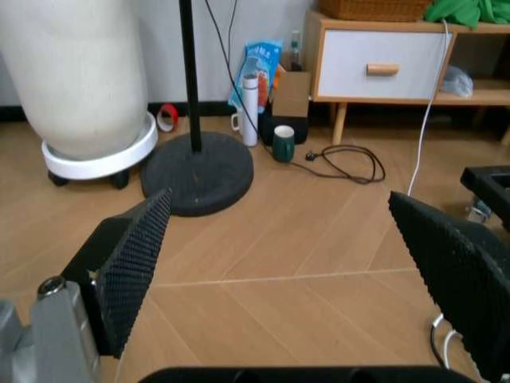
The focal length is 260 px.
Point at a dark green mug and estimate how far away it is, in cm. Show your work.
Position in the image: (283, 144)
Endpoints: (272, 144), (294, 144)
Size in the image = 294 - 272 = 22 px
True size ≈ 8.6 cm
Distance from the camera = focal length * true size / size in the image = 260 * 8.6 / 22 = 101.6 cm
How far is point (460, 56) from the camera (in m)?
1.257
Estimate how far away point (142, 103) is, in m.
0.933
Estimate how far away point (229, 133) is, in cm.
122.9
